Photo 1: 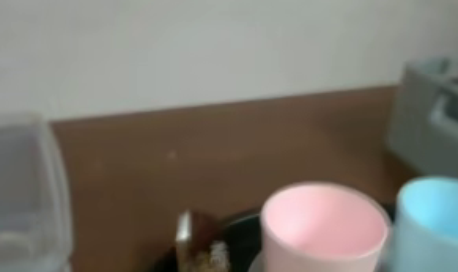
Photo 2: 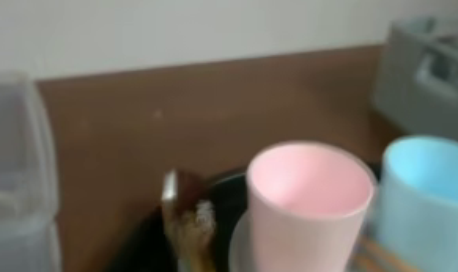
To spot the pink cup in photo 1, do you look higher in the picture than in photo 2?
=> No.
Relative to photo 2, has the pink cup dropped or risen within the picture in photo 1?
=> Dropped.
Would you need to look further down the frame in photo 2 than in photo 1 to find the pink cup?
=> No.
